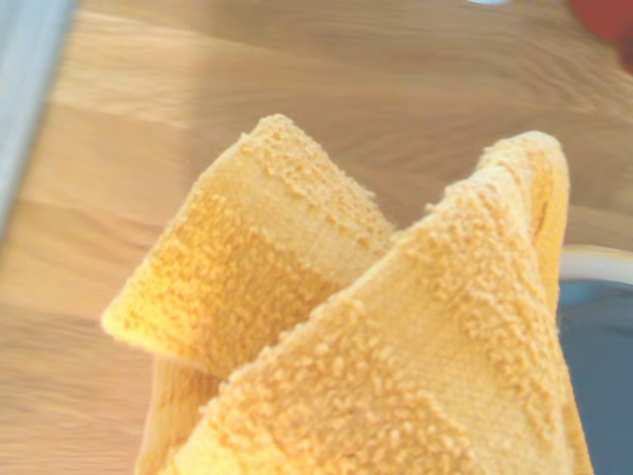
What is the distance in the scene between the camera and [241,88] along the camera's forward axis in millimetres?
314

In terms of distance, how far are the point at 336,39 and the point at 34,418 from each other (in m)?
0.244

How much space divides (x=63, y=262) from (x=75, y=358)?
48 millimetres

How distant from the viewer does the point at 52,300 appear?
0.969 ft

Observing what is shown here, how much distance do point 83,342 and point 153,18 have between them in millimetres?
171

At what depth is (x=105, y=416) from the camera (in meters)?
0.291

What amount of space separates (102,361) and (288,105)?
0.161 m

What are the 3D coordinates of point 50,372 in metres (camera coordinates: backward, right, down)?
(-0.291, -0.133, 0.064)

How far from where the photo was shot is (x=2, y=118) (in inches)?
11.69

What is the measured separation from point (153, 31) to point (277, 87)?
7.1 cm

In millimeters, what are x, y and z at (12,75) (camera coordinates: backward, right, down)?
(-301, -157, -83)

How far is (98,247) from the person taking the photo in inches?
11.81

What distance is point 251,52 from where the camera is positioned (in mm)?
316

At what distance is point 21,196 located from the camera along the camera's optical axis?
300mm

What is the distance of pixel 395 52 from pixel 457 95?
4.1 cm

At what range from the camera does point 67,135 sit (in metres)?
0.305

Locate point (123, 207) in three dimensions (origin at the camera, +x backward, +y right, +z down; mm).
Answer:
(-303, -103, -17)

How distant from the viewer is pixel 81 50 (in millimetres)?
310
